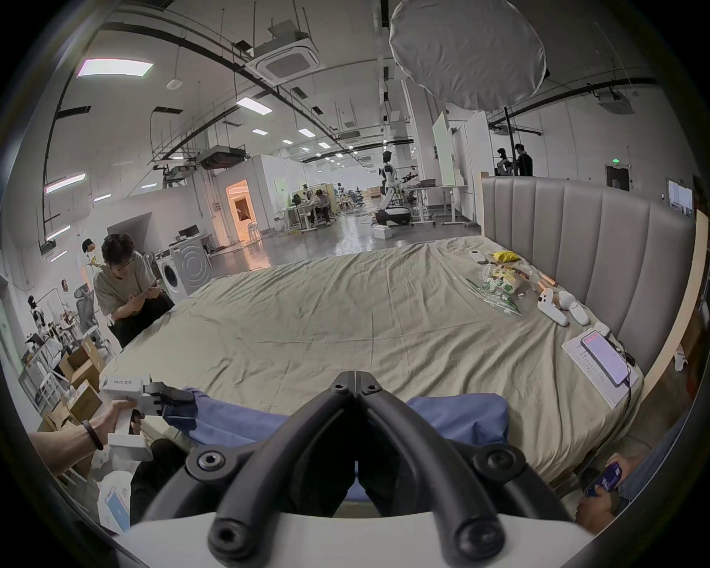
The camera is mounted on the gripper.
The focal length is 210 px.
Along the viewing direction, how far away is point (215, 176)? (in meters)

6.246 meters

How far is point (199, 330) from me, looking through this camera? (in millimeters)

692 millimeters

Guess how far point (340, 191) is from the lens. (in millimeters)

6820 millimeters

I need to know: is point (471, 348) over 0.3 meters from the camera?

yes

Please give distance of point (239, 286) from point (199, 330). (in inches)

16.8 inches

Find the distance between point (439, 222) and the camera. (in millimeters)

3882 millimeters

